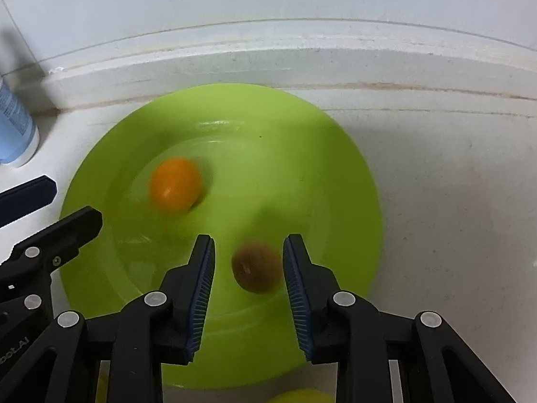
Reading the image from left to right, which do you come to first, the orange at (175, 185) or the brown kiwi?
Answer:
the orange
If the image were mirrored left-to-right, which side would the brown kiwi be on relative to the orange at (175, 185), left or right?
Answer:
left
